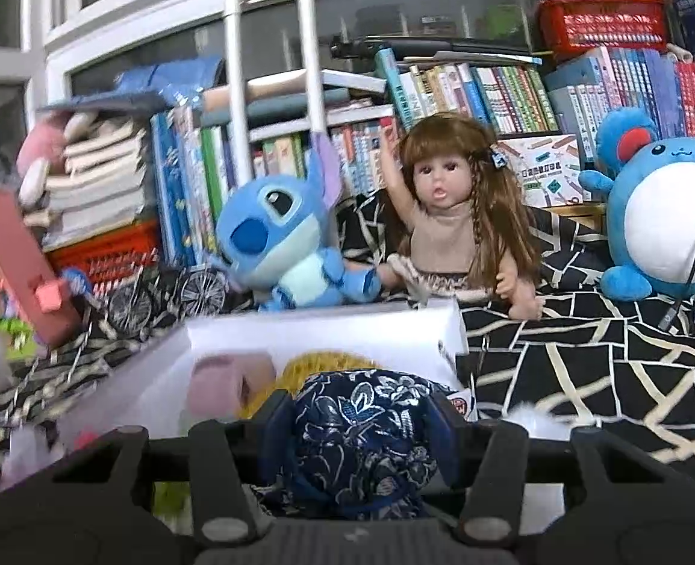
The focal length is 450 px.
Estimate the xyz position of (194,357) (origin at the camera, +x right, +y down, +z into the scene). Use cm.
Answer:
(-16.7, 8.1, 46.6)

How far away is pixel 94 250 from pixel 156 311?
0.493 feet

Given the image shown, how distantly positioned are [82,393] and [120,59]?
2.457 ft

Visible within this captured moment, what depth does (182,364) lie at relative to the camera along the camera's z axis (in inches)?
17.67

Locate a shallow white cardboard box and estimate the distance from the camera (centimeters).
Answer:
(315, 329), 45.8 centimeters

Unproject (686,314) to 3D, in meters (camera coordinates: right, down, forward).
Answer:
(0.353, 0.031, 0.370)

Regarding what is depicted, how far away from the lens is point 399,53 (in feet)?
1.949

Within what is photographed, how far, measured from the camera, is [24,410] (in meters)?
0.377

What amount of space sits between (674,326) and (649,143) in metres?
0.237

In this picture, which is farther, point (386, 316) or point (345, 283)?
point (345, 283)

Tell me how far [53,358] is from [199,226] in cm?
28.8

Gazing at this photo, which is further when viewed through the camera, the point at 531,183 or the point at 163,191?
the point at 163,191

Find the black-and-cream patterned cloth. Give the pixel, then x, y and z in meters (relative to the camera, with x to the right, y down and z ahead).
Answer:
(665, 385), at (0.247, 0.078, 0.279)

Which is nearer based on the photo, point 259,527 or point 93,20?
point 259,527

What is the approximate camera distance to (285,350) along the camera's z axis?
1.460ft

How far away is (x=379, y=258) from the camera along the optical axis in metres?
0.616

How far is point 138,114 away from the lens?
0.600m

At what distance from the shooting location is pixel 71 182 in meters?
0.599

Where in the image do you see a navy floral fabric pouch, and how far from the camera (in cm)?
[364,439], 13.7 cm

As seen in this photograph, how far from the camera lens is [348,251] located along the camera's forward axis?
61.9 centimetres
